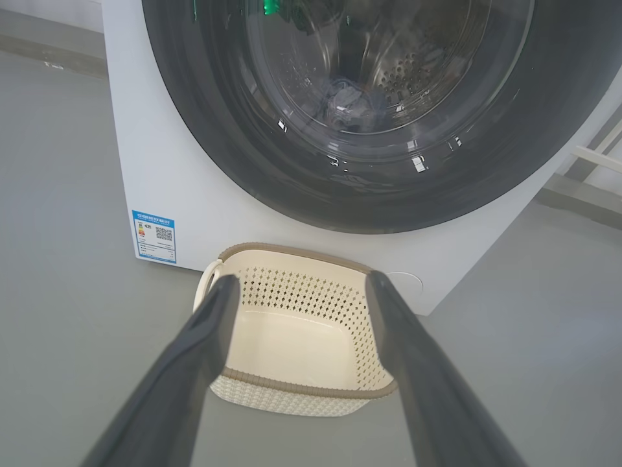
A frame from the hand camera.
Kindly provide the distance between the point at (16,335) and the point at (607,386). (Unit: m) Leave out the unit.
1.083
What depth would a depth sensor at the camera report for the point at (273,416) (m)? Leave out the unit.
0.450
Find the distance between the point at (298,26) and the camera. (Unit: m) Leave out the unit.
0.348
Measure how far the point at (296,420) and the point at (468,84) are from each other. (Unit: m) Leave out the unit.
0.497
I'm wondering how far the point at (273,416) is from the point at (483,203). (Unit: m) Leave out the unit.
0.405
Distance from camera to the point at (607,386) minus distance to the point at (483,203): what is it (m)? Leave out the unit.
0.251
Compute the depth of the point at (296,420) in camera coordinates. (Unit: m) Leave out the unit.
0.453
